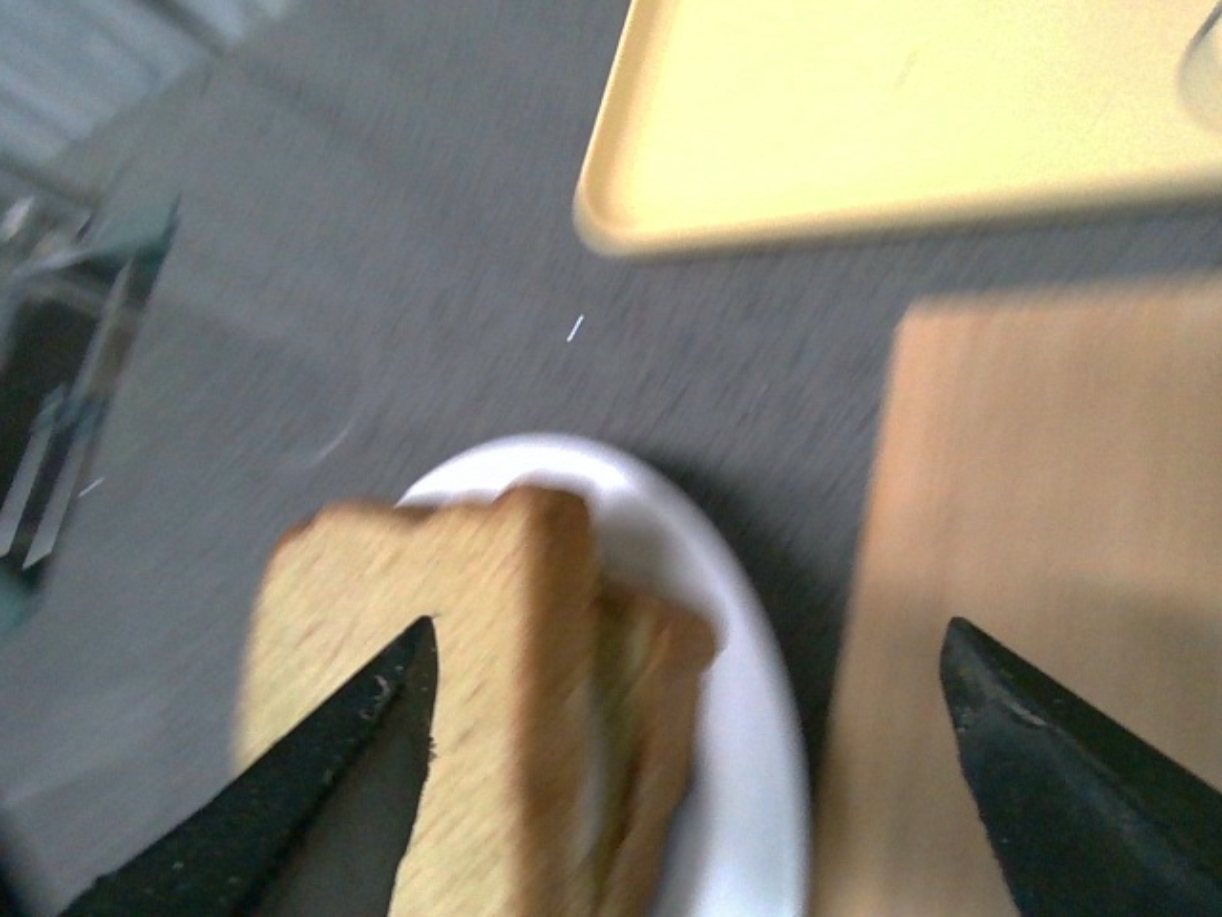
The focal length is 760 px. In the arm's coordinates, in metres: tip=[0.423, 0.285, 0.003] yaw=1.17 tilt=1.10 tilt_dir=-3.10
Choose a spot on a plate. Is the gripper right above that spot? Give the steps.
Plate: at (753, 705)
Where the gripper would land: (900, 699)
Error right in the image ≈ -0.033 m
Error up in the image ≈ 0.000 m
Image right, in the arm's axes = (cos(yaw), sin(yaw)) = (cos(1.17), sin(1.17)) = (0.390, 0.921)
Image up, in the arm's axes = (-sin(yaw), cos(yaw)) = (-0.921, 0.390)
Move = error right * image right + error up * image up = -0.033 * (0.390, 0.921) + 0.000 * (-0.921, 0.390) = (-0.013, -0.030) m
Target = tip + move = (0.423, 0.285) + (-0.013, -0.030) = (0.410, 0.255) m
Distance to move = sqrt((-0.013)^2 + (-0.030)^2) = 0.033 m
Lined up (within 0.02 m)? 0.033 >= 0.02, so no
